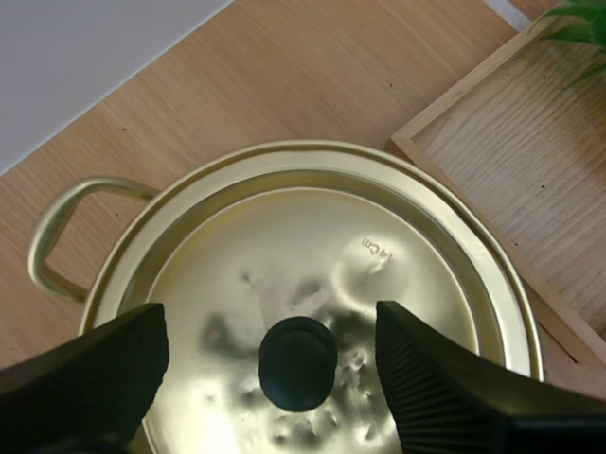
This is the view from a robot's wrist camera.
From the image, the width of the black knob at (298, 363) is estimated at 2.4 centimeters.
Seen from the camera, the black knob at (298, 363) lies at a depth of 10.9 centimeters.
